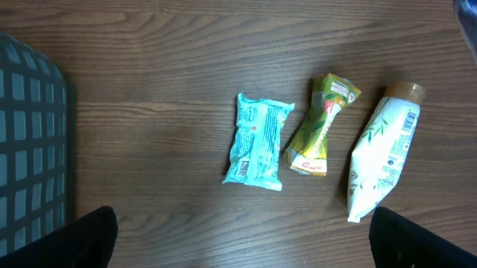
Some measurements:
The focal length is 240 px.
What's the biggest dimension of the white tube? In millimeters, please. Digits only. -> 202
